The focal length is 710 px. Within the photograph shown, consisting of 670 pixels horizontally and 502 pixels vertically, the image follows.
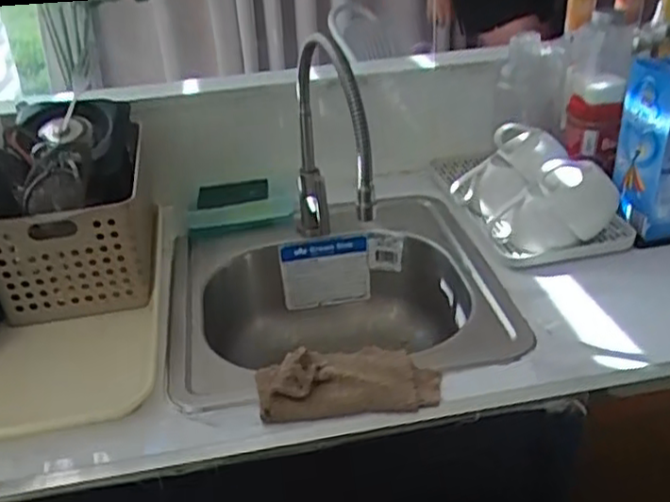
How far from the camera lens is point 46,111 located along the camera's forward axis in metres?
0.828

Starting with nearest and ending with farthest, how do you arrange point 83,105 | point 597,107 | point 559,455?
point 559,455 < point 83,105 < point 597,107

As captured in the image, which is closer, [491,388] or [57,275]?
[491,388]

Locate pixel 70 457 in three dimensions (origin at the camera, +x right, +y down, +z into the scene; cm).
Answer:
(-23.6, 18.4, 63.1)

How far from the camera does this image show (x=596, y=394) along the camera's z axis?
65.4 cm

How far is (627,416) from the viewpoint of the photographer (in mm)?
683

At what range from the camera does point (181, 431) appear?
0.631m

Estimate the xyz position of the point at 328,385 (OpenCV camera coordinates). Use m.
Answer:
(-0.006, 0.123, 0.647)

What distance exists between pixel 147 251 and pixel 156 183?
0.212 meters

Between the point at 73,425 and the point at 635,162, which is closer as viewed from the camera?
the point at 73,425

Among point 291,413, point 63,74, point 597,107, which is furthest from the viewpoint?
point 63,74

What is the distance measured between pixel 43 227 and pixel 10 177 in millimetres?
65

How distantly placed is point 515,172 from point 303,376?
1.303 feet

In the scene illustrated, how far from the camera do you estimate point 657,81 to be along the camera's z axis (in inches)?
31.19

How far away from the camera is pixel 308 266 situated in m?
0.922

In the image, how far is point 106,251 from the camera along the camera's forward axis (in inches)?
29.23

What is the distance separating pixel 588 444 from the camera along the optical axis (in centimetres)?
69.9

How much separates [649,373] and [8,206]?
2.092 feet

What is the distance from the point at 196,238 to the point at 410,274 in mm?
284

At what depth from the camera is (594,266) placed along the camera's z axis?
82.2cm

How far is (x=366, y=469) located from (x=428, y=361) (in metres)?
0.120

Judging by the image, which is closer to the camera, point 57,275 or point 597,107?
point 57,275

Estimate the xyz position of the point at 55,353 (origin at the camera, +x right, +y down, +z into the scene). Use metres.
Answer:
(-0.296, 0.108, 0.750)
